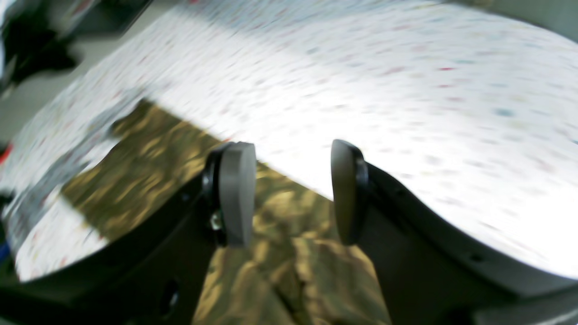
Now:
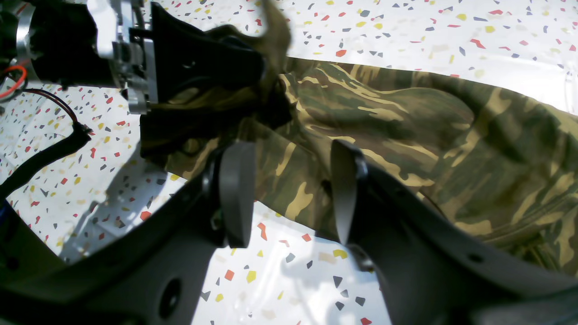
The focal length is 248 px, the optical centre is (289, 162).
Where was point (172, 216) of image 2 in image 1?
on the gripper
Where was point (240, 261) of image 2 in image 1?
out of view
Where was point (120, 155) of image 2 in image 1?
hidden
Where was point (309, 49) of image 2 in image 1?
hidden
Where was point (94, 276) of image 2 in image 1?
on the gripper
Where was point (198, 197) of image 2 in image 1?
on the gripper
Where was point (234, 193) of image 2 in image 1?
on the gripper
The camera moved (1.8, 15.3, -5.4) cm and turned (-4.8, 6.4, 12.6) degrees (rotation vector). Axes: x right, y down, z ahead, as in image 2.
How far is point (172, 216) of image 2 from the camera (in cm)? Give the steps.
Match in image 1: it moves with the camera, so can't triangulate
Depth ≈ 6.9 cm
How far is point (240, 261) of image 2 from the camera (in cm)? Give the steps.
Match in image 1: out of view, so can't triangulate
Depth ≈ 26.2 cm
